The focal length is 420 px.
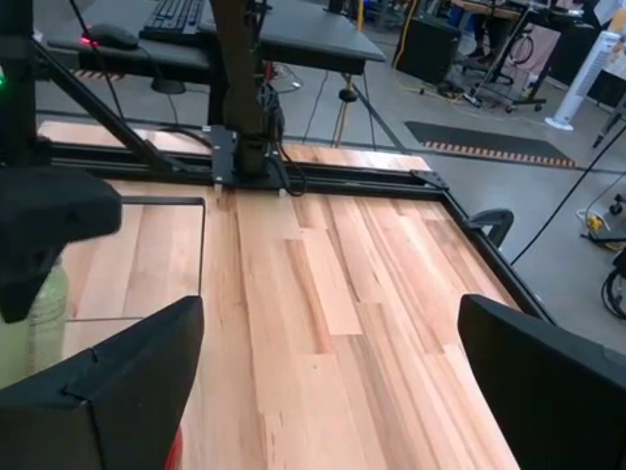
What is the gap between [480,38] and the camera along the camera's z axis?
477.4 cm

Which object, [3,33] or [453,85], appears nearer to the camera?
[3,33]

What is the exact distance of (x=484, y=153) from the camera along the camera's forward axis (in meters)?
3.40

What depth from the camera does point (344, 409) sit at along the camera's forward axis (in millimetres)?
419

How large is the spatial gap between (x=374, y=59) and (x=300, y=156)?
1.388ft

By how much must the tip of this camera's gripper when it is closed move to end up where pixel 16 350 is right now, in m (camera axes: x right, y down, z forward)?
(-0.188, 0.051, 0.139)

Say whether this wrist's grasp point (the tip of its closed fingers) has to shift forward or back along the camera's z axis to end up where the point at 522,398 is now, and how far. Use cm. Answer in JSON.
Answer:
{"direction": "back", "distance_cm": 2.6}

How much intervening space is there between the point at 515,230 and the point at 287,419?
2.47m

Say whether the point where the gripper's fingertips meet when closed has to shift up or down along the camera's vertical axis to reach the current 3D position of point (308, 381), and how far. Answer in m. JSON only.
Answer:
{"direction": "down", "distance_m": 0.133}

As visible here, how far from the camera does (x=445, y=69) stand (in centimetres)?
466.6

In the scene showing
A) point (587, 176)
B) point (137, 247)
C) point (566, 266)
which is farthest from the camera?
point (587, 176)

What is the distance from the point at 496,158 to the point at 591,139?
166.9 cm

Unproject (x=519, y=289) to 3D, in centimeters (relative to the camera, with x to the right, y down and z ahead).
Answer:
(30.1, 7.9, 62.4)

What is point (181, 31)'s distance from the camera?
105.5 cm

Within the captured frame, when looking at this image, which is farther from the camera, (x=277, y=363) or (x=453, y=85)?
(x=453, y=85)

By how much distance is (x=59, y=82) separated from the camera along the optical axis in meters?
0.56

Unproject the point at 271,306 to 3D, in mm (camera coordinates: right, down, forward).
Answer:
(-50, 86, 507)

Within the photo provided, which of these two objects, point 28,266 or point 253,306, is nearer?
point 28,266

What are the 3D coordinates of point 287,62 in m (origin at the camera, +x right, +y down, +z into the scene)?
(-0.065, -0.432, 1.056)

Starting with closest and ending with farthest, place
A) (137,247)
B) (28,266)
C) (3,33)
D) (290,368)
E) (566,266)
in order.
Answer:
(3,33) → (28,266) → (290,368) → (137,247) → (566,266)

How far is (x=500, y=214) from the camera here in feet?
2.40

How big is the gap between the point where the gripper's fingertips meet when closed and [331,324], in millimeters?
406

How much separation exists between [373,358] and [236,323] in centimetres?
16.0

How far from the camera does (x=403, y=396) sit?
0.45 metres

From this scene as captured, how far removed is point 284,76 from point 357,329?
3.65 metres

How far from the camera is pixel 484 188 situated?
2.91 metres

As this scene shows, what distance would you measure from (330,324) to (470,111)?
4217 mm
